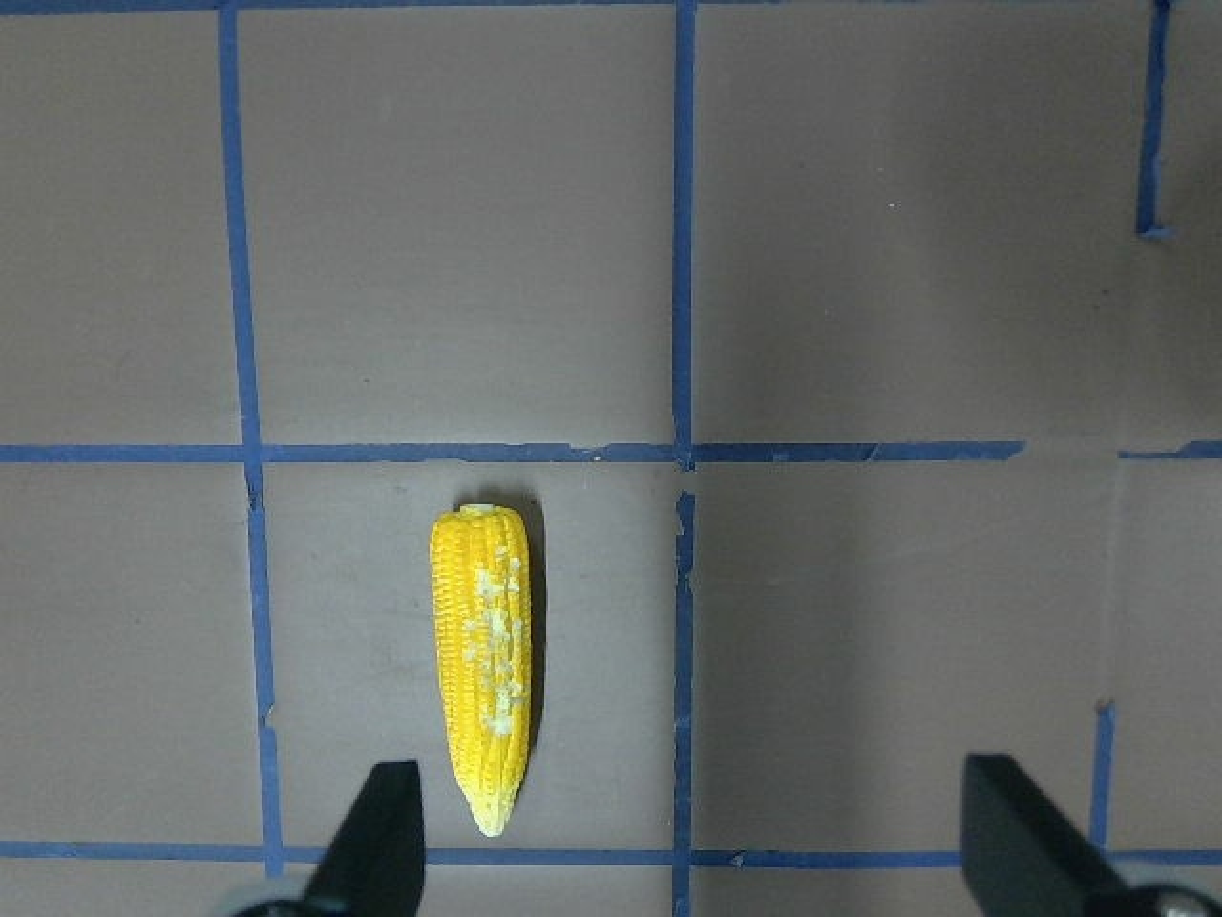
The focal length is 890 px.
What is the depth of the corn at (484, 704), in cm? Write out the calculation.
Real span ≈ 18.3 cm
Edge pixels: (477, 504), (489, 835)
Span in pixels = √((489 - 477)² + (835 - 504)²) = 331 px
Distance = focal length · real span / span in pixels = 890 · 18.3 / 331 = 49.2 cm
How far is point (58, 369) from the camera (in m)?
0.487
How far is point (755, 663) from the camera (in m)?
0.502
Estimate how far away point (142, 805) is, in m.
0.521
